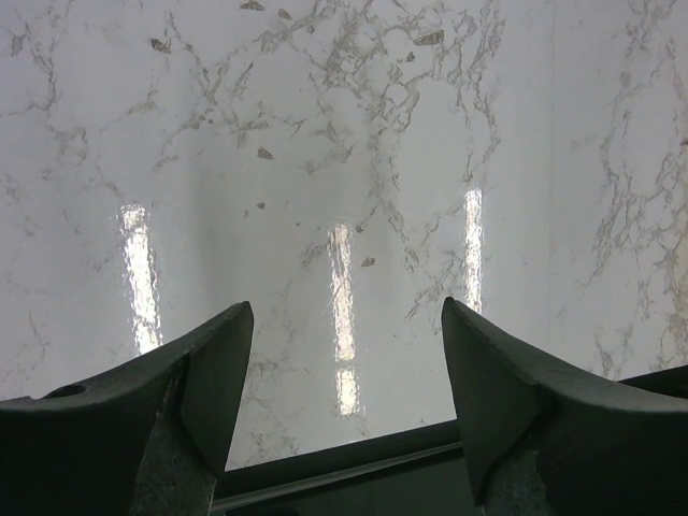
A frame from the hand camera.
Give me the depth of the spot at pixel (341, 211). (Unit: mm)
Around 296 millimetres
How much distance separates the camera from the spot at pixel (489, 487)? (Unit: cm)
Around 10 centimetres
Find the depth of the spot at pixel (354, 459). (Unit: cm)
Around 32 centimetres
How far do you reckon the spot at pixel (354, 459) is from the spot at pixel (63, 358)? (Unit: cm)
Around 21 centimetres
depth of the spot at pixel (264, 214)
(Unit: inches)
Around 11 inches
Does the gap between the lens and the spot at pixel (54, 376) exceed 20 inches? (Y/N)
N
